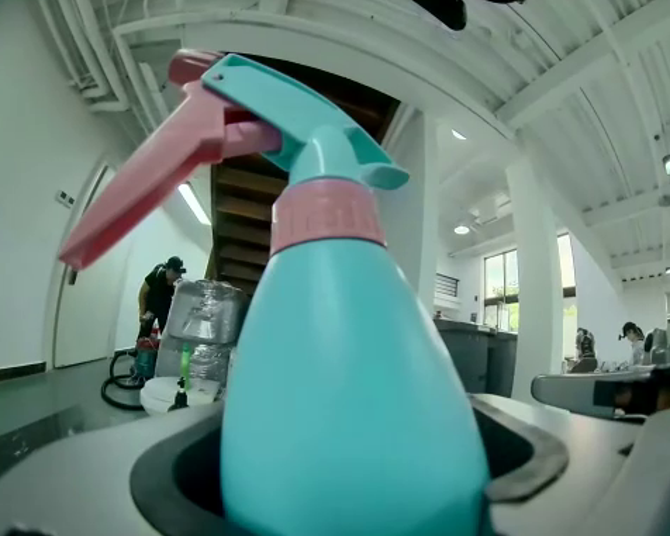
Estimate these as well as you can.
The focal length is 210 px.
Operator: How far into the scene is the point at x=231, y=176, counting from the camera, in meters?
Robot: 1.732m.
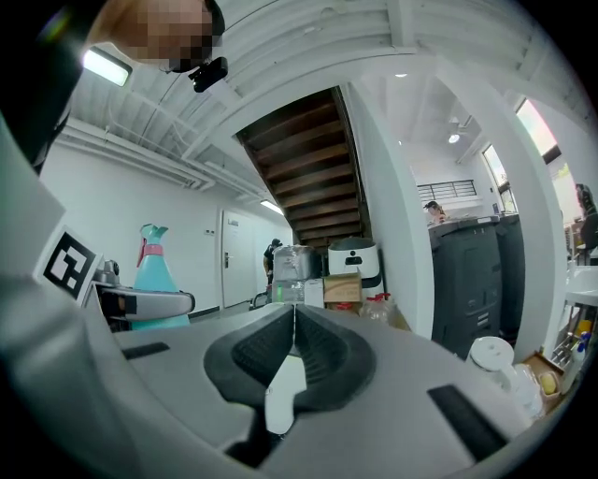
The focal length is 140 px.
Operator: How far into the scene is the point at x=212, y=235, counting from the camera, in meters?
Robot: 2.439m.
